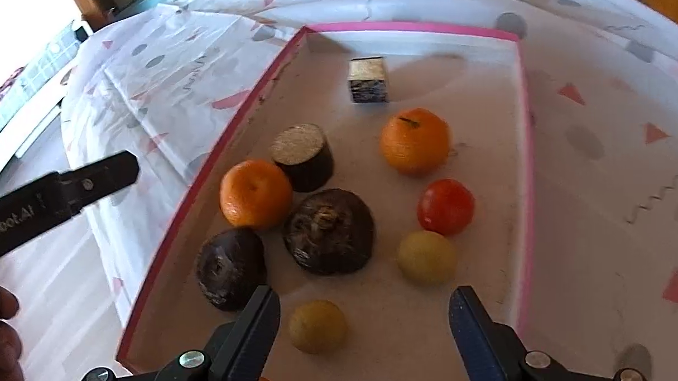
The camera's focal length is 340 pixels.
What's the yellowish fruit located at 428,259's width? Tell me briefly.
It measures about 2.8 cm.
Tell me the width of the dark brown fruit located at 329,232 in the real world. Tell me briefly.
I'd estimate 4.7 cm.
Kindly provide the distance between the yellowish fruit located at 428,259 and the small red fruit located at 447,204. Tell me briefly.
Straight line: 2.9 cm.
